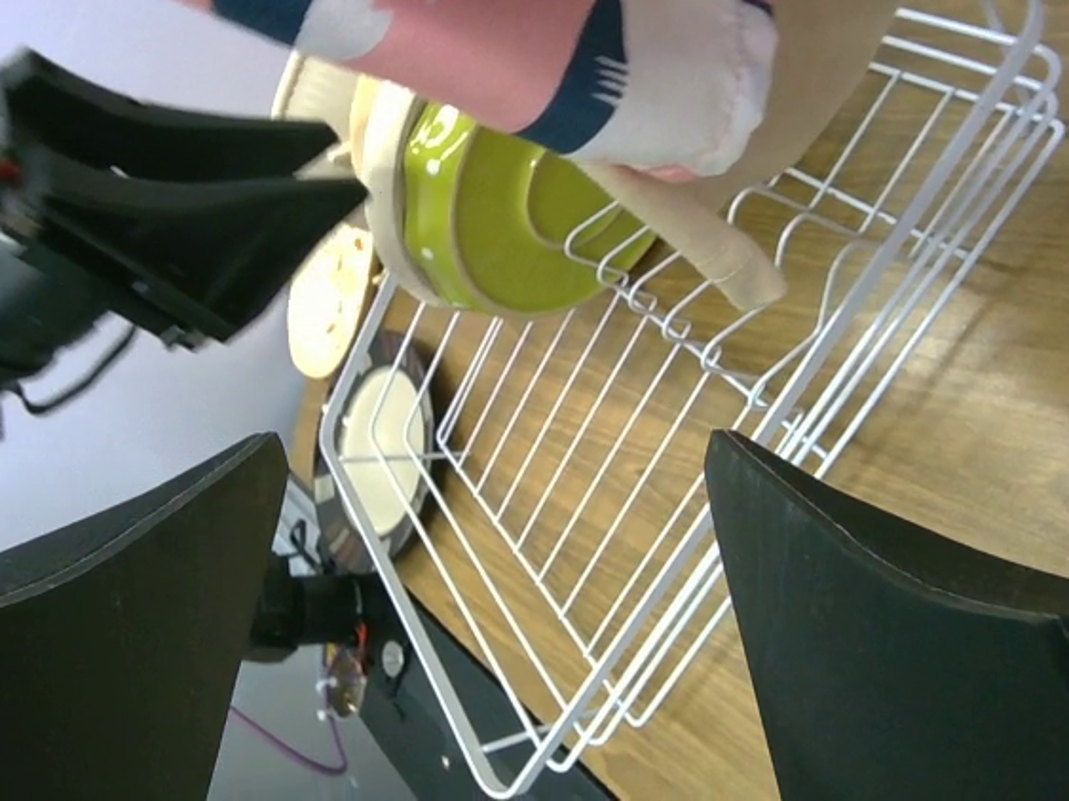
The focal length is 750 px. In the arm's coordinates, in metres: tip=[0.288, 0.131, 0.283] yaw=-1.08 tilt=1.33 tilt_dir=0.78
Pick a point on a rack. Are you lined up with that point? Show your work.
Rack: at (589, 403)
Spot straight below the gripper: (989, 521)
Gap right in the picture: about -0.227 m
Gap up in the picture: about 0.099 m
Picture right, in the arm's axes = (cos(yaw), sin(yaw)) = (cos(-1.08), sin(-1.08)) = (0.471, -0.882)
Picture up, in the arm's axes = (-sin(yaw), cos(yaw)) = (0.882, 0.471)
Move = gap right * picture right + gap up * picture up = -0.227 * (0.471, -0.882) + 0.099 * (0.882, 0.471) = (-0.020, 0.247) m
Target = tip + move = (0.288, 0.131) + (-0.020, 0.247) = (0.268, 0.378) m
Length of the move = sqrt((-0.020)^2 + 0.247^2) = 0.248 m
Lined up (within 0.02 m)? 0.248 >= 0.02, so no
